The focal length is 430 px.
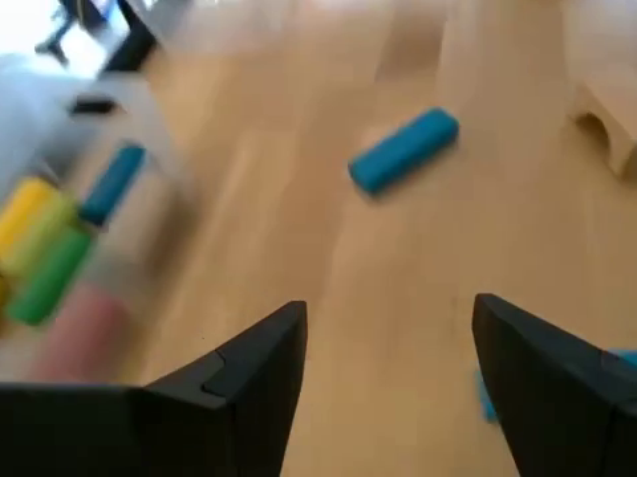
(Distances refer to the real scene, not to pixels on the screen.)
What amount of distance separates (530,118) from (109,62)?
378 mm

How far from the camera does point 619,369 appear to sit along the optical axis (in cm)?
6.4

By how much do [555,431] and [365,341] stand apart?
0.535ft

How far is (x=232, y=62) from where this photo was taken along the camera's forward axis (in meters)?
0.40

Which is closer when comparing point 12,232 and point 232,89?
point 12,232

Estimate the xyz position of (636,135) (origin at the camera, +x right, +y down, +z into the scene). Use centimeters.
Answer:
(17.3, -5.6, 22.5)

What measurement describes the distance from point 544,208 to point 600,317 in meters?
0.07

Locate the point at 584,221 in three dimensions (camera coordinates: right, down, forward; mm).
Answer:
(152, -9, 237)

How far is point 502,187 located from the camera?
0.26m

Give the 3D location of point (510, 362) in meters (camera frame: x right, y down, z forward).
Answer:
(0.038, 0.025, 0.083)

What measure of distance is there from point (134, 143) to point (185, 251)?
9.0cm

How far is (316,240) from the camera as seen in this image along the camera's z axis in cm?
27.2

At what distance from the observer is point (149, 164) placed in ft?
0.99

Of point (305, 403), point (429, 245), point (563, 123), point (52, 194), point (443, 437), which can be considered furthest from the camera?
point (52, 194)

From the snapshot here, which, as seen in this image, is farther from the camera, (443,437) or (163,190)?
(163,190)

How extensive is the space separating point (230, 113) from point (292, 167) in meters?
0.09

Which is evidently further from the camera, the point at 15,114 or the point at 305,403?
the point at 15,114

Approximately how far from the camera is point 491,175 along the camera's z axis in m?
0.27

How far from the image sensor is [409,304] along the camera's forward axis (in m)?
0.23

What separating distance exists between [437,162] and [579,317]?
12.8 cm

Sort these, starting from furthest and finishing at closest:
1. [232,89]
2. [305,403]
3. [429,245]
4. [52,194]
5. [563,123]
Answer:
[232,89] → [52,194] → [563,123] → [429,245] → [305,403]

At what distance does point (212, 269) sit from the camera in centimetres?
27.7

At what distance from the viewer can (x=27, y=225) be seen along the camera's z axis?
29.0cm
